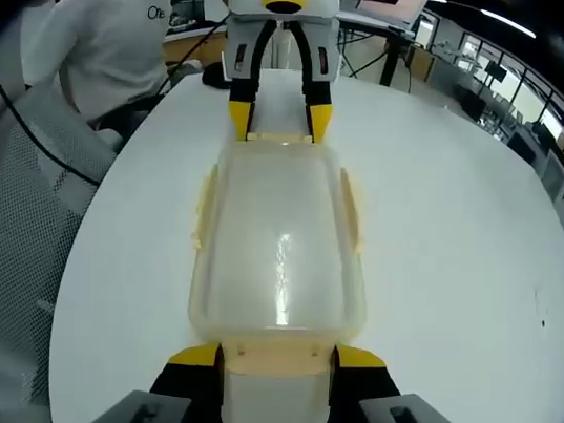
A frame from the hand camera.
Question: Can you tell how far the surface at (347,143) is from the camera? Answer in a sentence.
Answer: The surface at (347,143) appears at a camera distance of 23.4 centimetres.

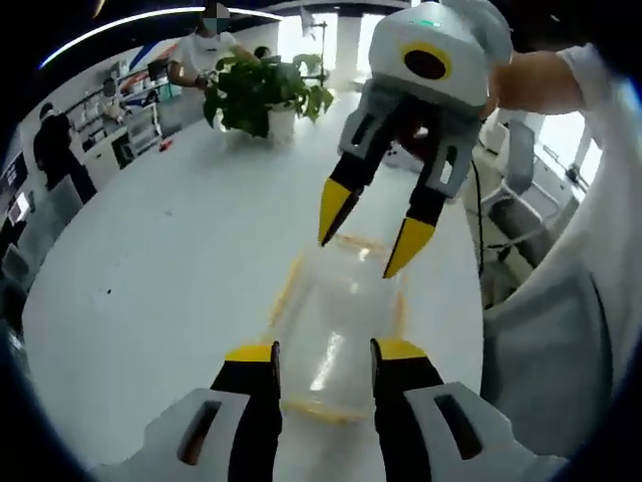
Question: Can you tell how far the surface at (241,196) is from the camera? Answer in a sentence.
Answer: The surface at (241,196) appears at a camera distance of 39.6 centimetres.

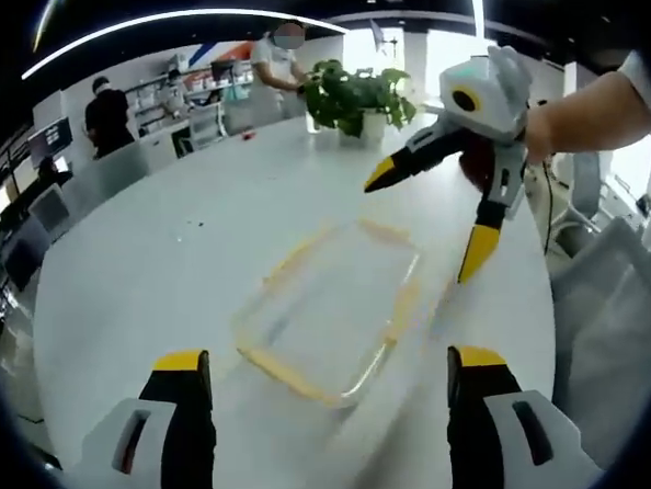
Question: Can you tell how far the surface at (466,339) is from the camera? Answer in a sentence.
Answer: The surface at (466,339) appears at a camera distance of 20.4 centimetres.

